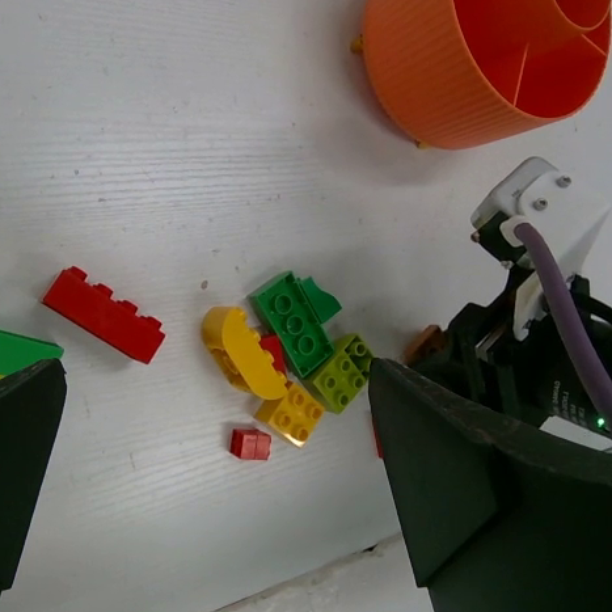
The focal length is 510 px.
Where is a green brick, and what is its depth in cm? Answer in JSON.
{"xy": [283, 307], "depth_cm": 33.3}
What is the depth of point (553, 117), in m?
0.328
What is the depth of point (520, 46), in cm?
30.2
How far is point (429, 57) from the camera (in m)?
0.302
